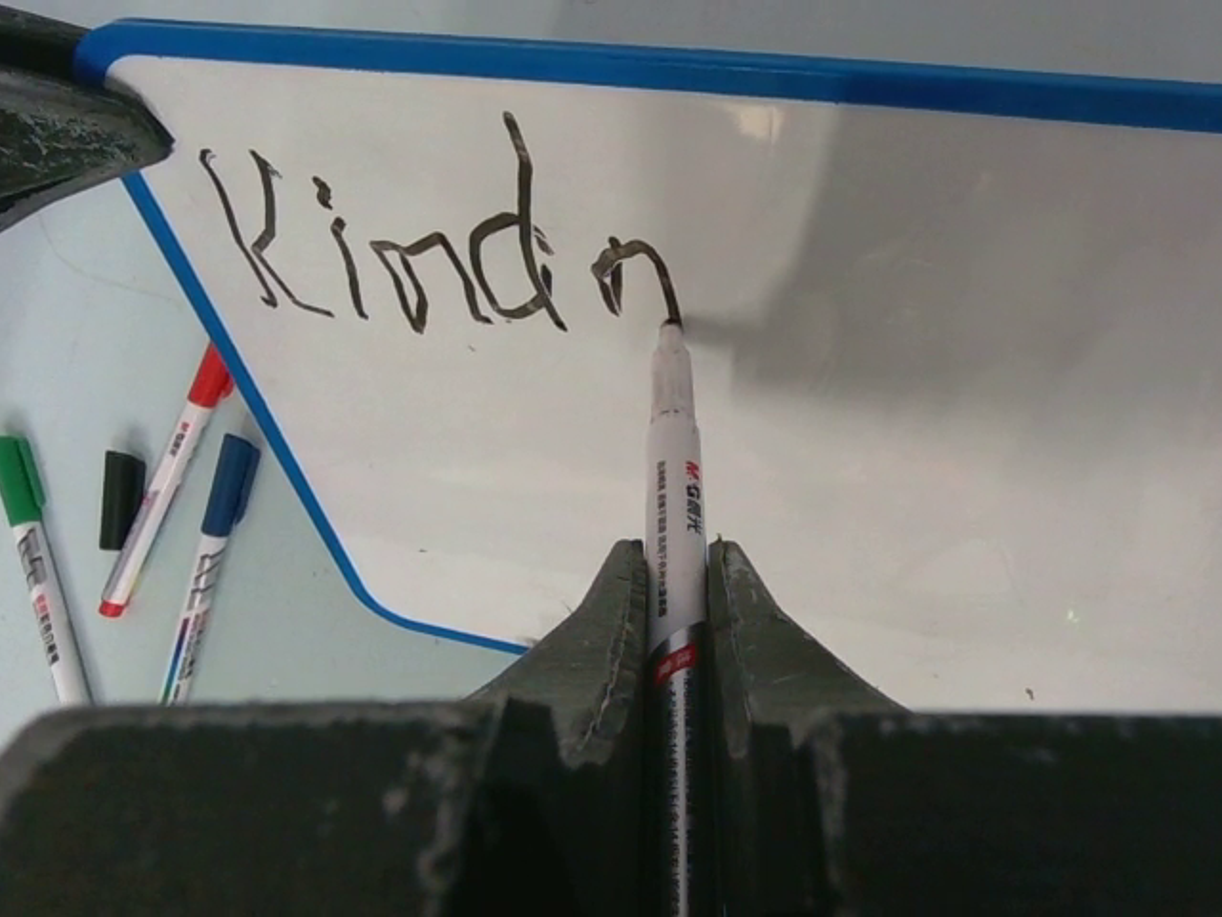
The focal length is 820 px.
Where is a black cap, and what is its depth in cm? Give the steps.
Position in the image: (125, 467)
Endpoints: (118, 548), (126, 453)
Size in the image = √((126 - 118)² + (548 - 453)²) = 95 px
Real size ≈ 4.1 cm
Distance from the camera = focal length × real size / size in the image = 820 × 4.1 / 95 = 35.4 cm
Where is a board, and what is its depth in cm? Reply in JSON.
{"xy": [1087, 329], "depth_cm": 15.4}
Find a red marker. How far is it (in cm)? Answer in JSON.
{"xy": [147, 524], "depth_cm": 34.5}
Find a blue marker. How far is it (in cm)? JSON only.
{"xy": [237, 453], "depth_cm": 33.9}
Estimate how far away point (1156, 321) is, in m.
0.149
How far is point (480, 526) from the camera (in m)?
0.247
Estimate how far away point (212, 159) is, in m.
0.174
